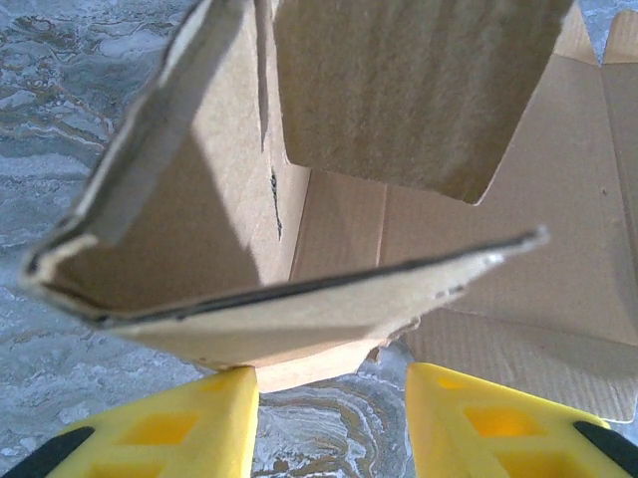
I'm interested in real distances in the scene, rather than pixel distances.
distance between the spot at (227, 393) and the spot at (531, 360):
6.2 inches
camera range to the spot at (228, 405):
2.8 inches
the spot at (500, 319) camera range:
7.2 inches
